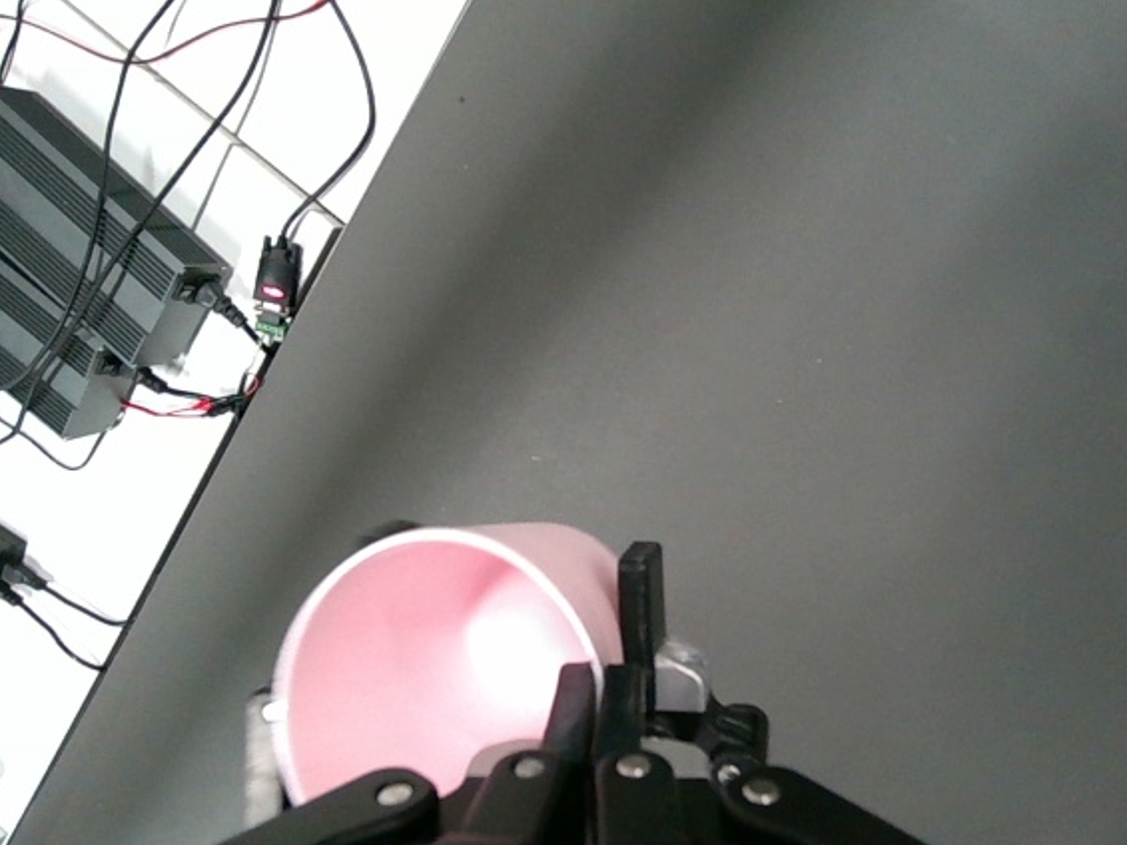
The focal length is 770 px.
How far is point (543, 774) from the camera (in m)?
0.118
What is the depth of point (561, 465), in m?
0.646
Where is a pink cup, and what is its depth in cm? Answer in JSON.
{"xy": [423, 654], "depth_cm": 21.1}
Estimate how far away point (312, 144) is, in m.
0.635
